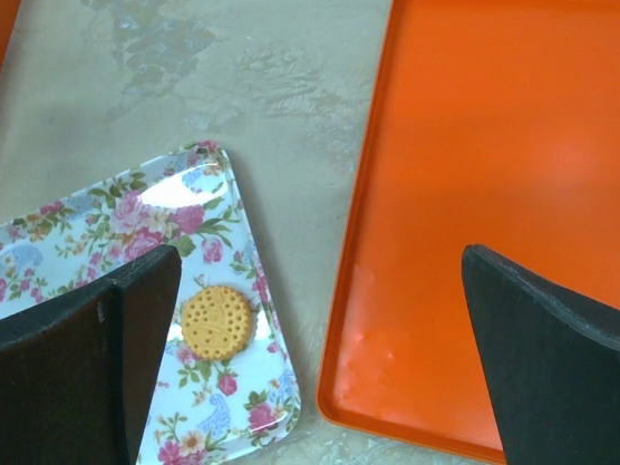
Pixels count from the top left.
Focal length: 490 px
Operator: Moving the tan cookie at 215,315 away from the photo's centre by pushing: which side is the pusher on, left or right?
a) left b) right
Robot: b)
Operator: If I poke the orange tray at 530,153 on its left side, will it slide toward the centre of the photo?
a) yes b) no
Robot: b)
